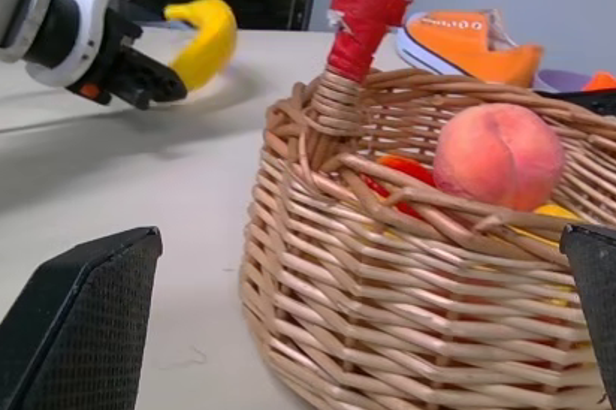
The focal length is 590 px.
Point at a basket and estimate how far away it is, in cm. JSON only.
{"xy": [428, 328], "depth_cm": 17.7}
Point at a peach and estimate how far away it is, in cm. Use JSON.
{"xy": [501, 156], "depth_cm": 27.5}
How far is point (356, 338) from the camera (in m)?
0.190
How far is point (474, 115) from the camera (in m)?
0.293
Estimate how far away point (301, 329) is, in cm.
21.2
